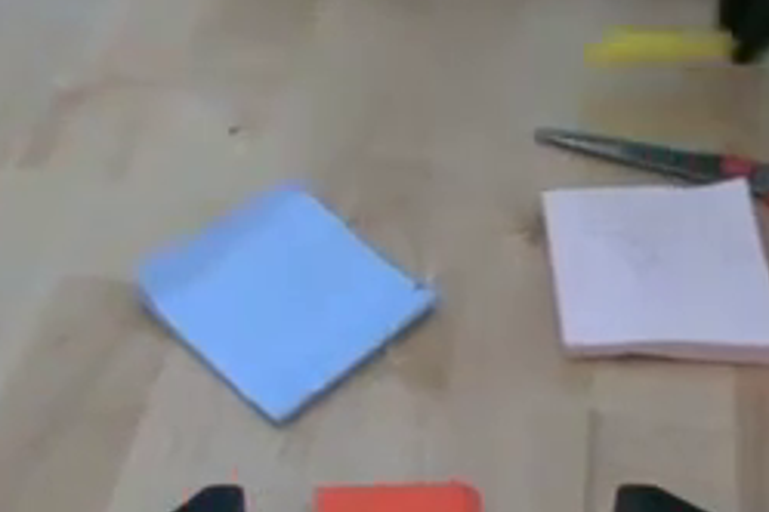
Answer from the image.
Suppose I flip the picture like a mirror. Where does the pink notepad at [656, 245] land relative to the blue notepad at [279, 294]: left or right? Left
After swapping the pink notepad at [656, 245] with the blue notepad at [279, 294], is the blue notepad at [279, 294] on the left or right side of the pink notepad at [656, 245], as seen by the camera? Right
